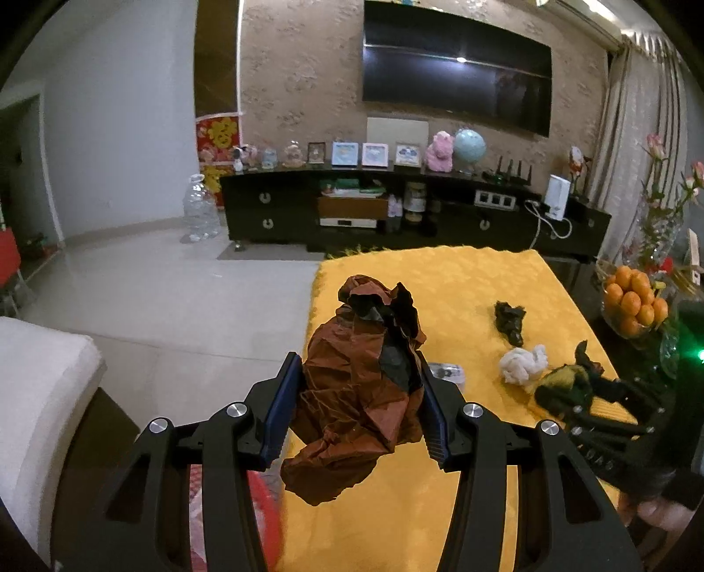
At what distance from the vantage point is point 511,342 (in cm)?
36.4

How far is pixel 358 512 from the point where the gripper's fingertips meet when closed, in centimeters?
17.6

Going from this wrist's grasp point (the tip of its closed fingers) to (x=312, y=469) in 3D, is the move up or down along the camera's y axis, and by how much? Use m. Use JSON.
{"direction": "down", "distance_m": 0.025}

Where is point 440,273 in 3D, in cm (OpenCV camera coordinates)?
(17.5, -3.7, 52.3)

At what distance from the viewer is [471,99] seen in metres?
1.17

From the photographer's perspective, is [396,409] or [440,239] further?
[440,239]

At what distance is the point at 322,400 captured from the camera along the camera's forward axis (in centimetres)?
8.9

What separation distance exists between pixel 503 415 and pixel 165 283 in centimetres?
148.3

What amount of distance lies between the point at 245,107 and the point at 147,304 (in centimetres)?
128.3

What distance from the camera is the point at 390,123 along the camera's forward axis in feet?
4.53

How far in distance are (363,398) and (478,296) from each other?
17.62 inches

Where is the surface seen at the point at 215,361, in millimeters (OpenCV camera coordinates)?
(-458, 230, 807)

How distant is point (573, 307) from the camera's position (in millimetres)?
430

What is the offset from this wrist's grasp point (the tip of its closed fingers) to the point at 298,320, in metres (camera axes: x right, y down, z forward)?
(-0.197, 0.066, 0.855)

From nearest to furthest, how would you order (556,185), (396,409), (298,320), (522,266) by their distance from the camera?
(396,409) → (522,266) → (298,320) → (556,185)

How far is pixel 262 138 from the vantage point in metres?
1.45

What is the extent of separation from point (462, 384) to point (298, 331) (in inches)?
28.99

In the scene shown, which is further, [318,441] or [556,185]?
[556,185]

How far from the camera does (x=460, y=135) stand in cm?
115.9

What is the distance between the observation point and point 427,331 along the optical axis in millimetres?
390

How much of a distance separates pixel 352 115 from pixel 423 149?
50.2 centimetres

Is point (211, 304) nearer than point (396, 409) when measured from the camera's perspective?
No

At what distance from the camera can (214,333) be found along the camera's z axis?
2.985 ft

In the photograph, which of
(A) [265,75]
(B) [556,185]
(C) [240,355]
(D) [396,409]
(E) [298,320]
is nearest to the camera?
(D) [396,409]

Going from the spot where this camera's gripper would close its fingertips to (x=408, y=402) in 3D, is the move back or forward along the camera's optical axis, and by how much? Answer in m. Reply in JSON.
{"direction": "back", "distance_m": 0.047}

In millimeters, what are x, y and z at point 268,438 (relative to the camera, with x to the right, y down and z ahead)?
(-24, 41, 66)

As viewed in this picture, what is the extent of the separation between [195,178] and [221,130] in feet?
1.16
